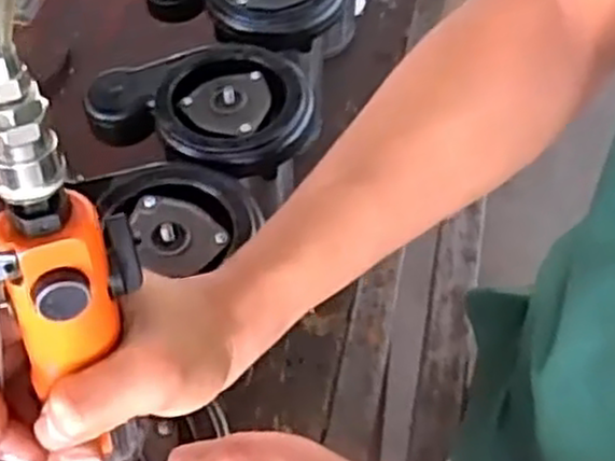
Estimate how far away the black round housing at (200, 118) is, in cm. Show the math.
Opposite edges: (88, 88), (316, 131)
Actual size ≈ 17.3 cm
Size in the image = √((316 − 88)² + (131 − 88)²) = 232 px
Focal length ≈ 800 px
Distance = focal length × actual size / size in the image = 800 × 17.3 / 232 = 59.7 cm
